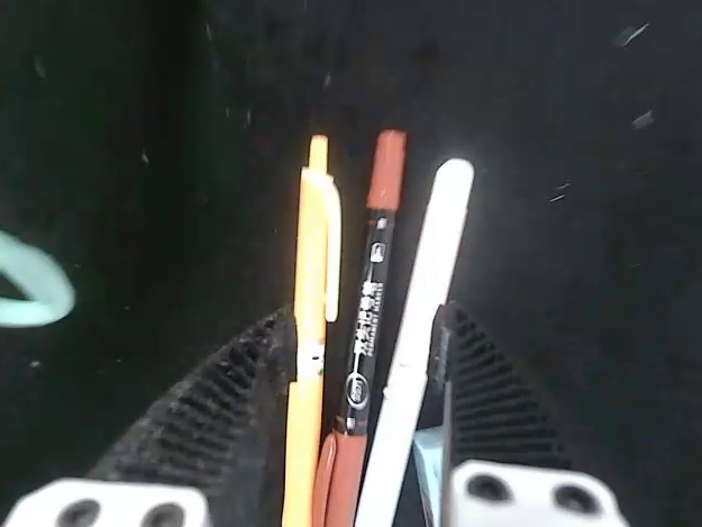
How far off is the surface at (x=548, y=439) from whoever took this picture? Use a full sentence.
The surface at (x=548, y=439) appears at a camera distance of 89 mm.
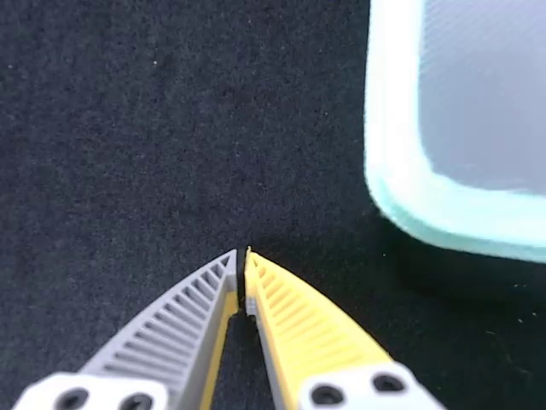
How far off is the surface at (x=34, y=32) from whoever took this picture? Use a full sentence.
The surface at (x=34, y=32) appears at a camera distance of 180 mm.
